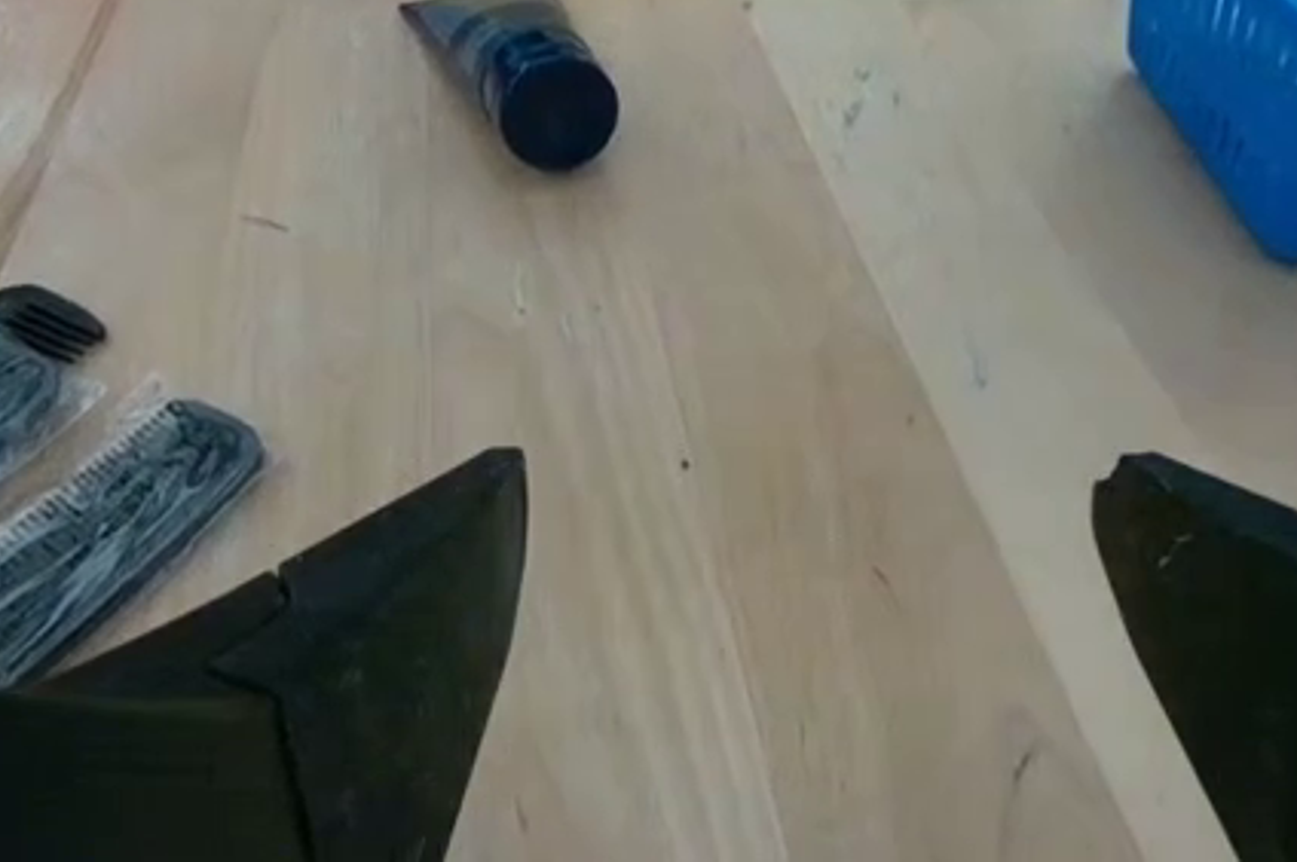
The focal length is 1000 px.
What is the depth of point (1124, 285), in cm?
21.7
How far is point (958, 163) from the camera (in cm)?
24.9
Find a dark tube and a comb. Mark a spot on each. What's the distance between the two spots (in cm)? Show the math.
Dark tube: at (500, 32), depth ≈ 24.9 cm
Comb: at (4, 606), depth ≈ 15.8 cm
Offset in the image plane ≈ 13.2 cm
Depth offset = 24.9 - 15.8 = 9.1 cm
Distance = √(offset in the image plane² + depth offset²) = √(13.2² + 9.1²) = 16.0 cm
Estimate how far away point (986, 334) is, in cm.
20.6
